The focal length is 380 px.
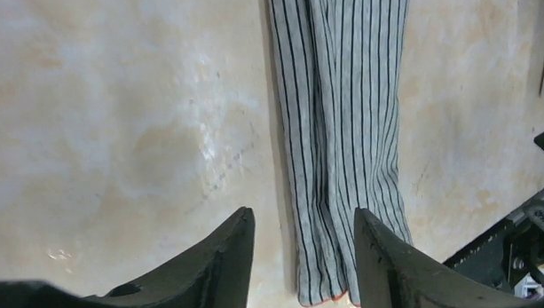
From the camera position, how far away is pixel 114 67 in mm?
160

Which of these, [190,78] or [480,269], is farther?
[480,269]

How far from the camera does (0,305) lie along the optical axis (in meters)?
0.036

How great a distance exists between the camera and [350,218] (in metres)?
0.223

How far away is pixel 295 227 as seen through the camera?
0.225 m

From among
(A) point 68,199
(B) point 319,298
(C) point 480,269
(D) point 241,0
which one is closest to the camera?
(A) point 68,199

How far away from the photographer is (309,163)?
208 mm

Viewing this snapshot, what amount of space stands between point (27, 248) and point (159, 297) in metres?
0.119

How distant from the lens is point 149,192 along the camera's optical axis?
0.178 metres

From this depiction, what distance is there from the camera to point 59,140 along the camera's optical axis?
155 mm

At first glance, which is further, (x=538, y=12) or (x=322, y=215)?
(x=538, y=12)

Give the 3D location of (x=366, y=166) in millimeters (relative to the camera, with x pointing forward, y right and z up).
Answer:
(227, 57, -8)

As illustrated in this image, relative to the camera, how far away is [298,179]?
213 mm

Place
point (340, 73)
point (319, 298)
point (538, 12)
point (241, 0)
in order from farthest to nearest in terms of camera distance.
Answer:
point (538, 12) → point (319, 298) → point (340, 73) → point (241, 0)

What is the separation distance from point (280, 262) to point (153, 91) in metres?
0.123

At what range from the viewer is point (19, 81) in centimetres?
14.5

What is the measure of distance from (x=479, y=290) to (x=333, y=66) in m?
0.149

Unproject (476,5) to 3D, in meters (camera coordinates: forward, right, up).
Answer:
(0.290, 0.160, 0.116)

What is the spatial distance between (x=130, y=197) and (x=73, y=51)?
6.3cm

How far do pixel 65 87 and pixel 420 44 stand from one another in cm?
21.8

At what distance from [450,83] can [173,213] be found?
229 mm

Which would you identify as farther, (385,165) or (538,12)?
(538,12)

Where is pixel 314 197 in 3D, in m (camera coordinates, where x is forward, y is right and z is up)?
(0.220, 0.025, -0.025)
